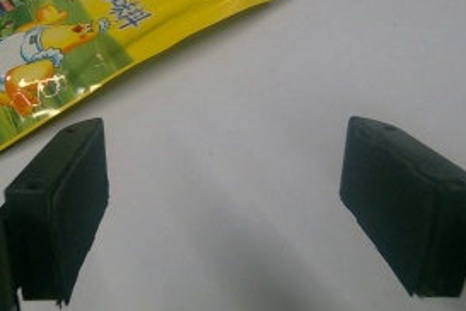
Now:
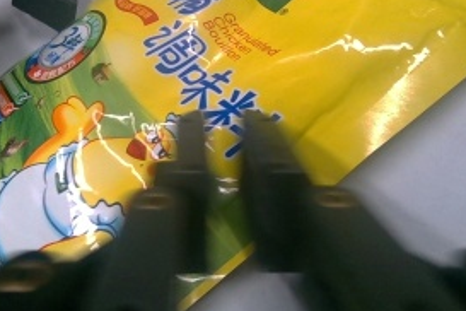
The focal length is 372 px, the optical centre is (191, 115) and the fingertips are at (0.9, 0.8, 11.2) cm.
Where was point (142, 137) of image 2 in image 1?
[82, 24]
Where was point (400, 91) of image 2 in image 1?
[212, 12]
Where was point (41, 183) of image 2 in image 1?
[22, 40]
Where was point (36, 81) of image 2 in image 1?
out of view
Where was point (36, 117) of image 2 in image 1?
[26, 12]
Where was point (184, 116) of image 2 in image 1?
[109, 19]
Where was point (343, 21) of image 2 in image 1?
out of view
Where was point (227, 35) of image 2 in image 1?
out of view
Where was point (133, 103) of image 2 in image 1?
[84, 11]
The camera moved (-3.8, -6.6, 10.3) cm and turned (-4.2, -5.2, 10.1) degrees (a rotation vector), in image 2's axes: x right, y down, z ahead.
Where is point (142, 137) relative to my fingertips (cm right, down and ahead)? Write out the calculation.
Match in image 1: (82, 24)
Lens distortion: small
Corrected for the turn = (82, 24) rotated by (4.2, 5.2, -10.1) degrees = (100, 15)
Parallax in y = 15 - 137 = -122 px
Pixels from centre = 15 - 115 = -100 px
Depth = (focal length * move down - pixels from centre * move ahead) / parallax = (372 * (-6.6) - (-100) * 10.3) / (-122) = (-2455.2 - (-1030)) / (-122) = -1425.2 / (-122) = 11.7 cm
Right of the camera = (x - centre x) * depth / focal length = (142 - 191) * 11.7 / 372 = -1.5 cm
Down from the camera = (y - centre y) * depth / focal length = (137 - 115) * 11.7 / 372 = 0.7 cm
From the fingertips = (right, down, depth) - fingertips = (-1.5, 0.7, 11.7) - (0.9, 0.8, 11.2) = (-2.4, -0.1, 0.5) cm
Is that point where the fingertips would close? maybe
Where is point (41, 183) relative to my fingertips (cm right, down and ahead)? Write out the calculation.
Match in image 1: (22, 40)
Lens distortion: small
Corrected for the turn = (22, 40) rotated by (4.2, 5.2, -10.1) degrees = (47, 42)
Parallax in y = 42 - 183 = -141 px
Pixels from centre = 42 - 115 = -73 px
Depth = (focal length * move down - pixels from centre * move ahead) / parallax = (372 * (-6.6) - (-73) * 10.3) / (-141) = (-2455.2 - (-751.9)) / (-141) = -1703.3 / (-141) = 12.1 cm
Right of the camera = (x - centre x) * depth / focal length = (41 - 191) * 12.1 / 372 = -4.9 cm
Down from the camera = (y - centre y) * depth / focal length = (183 - 115) * 12.1 / 372 = 2.2 cm
From the fingertips = (right, down, depth) - fingertips = (-4.9, 2.2, 12.1) - (0.9, 0.8, 11.2) = (-5.8, 1.4, 0.9) cm
Is that point where the fingertips would close? no
